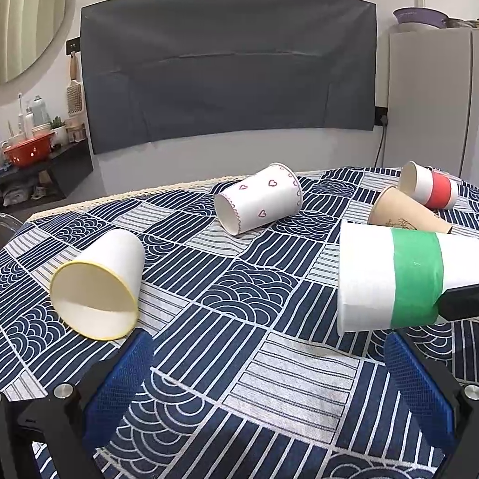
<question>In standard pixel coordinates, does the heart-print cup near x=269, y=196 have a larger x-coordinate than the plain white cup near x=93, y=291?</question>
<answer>yes</answer>
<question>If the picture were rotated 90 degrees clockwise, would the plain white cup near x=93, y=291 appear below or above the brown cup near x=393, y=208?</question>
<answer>above</answer>
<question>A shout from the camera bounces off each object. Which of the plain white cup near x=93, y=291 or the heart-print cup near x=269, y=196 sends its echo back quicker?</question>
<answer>the plain white cup</answer>
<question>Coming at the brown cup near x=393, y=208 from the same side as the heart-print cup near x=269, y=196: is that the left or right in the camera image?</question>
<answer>left</answer>
